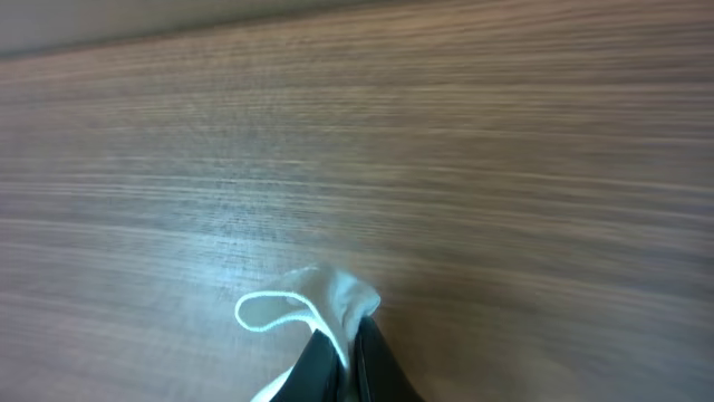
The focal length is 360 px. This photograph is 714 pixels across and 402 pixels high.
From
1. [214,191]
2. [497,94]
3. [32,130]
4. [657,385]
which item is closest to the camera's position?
[657,385]

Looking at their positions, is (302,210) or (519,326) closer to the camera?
(519,326)

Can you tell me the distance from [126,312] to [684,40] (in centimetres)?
23.6

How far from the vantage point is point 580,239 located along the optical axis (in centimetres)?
11.5

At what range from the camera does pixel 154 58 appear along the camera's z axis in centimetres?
18.3

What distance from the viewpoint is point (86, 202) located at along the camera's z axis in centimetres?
17.9

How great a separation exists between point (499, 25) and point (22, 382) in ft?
0.859

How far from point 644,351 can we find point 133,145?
0.717 feet

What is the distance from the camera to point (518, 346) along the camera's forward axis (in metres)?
0.115

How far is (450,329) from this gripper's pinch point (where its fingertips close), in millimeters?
43

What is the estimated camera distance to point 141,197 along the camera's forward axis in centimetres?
17.0

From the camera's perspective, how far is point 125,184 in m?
0.174

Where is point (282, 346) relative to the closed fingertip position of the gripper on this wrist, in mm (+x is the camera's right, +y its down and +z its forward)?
(-27, 21, 42)

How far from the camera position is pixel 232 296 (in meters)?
0.147

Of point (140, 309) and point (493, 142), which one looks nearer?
point (493, 142)

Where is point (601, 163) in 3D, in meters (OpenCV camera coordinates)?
(0.081, -0.012, 0.117)

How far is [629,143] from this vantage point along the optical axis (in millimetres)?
116

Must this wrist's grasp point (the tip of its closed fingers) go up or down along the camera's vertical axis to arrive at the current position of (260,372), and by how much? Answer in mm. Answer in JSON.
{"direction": "down", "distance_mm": 31}

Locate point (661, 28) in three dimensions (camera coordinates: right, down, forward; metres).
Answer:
(0.102, -0.057, 0.119)

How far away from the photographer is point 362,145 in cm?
14.2

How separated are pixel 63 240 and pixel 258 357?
122mm

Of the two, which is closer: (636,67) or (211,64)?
(636,67)

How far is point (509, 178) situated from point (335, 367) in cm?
8.9

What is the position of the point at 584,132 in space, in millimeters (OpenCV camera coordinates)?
(77, -23, 121)

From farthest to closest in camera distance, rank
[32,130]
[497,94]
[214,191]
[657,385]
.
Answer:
[32,130] → [214,191] → [497,94] → [657,385]

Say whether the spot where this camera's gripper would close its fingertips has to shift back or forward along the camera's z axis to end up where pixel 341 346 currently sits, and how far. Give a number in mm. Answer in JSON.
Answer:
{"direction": "back", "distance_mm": 18}

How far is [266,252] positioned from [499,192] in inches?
3.59
